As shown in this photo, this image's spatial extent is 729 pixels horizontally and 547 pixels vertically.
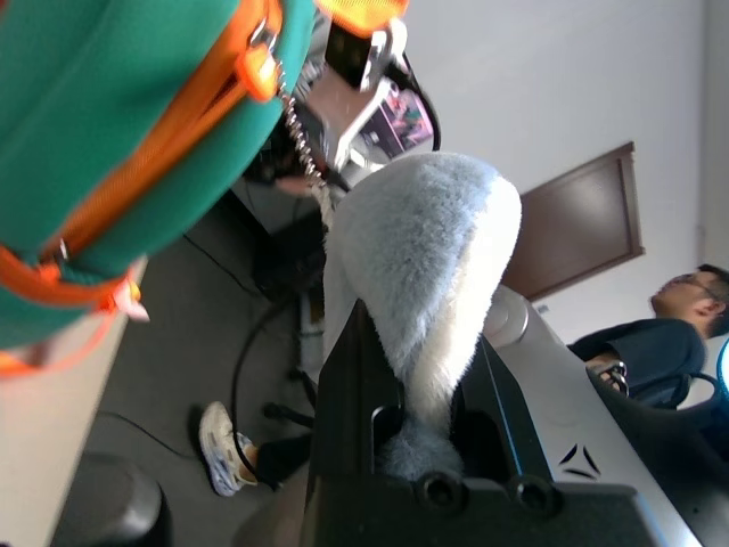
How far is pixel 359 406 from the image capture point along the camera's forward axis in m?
0.083

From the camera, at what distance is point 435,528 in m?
0.057

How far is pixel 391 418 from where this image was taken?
0.282ft

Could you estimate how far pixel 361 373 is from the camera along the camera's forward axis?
0.089 meters

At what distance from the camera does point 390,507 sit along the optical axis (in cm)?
5.9

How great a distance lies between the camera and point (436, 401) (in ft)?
0.292

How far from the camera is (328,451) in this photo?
7.6 centimetres

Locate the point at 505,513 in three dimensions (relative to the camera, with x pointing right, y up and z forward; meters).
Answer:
(0.019, -0.031, 0.059)

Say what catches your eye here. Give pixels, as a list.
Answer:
- toy (428, 250)

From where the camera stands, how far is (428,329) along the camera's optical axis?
93 mm
